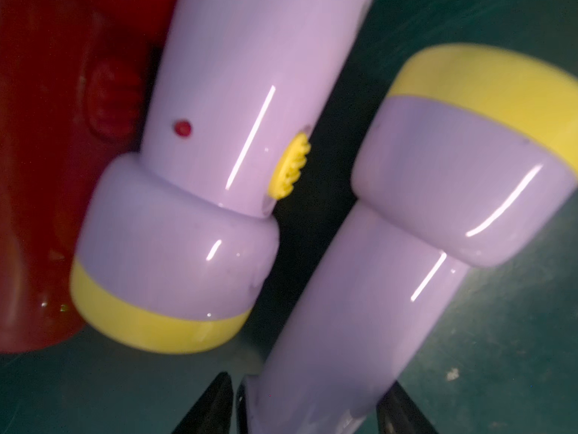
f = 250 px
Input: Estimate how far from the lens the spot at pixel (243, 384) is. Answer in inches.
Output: 3.5 inches
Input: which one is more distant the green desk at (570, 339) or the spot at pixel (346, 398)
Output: The green desk at (570, 339)
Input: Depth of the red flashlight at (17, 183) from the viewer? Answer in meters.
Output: 0.061 meters
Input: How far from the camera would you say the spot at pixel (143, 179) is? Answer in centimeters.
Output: 5.7 centimeters
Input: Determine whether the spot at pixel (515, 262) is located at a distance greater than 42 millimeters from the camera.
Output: Yes
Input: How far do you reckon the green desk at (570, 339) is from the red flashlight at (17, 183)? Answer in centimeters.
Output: 20.0 centimeters
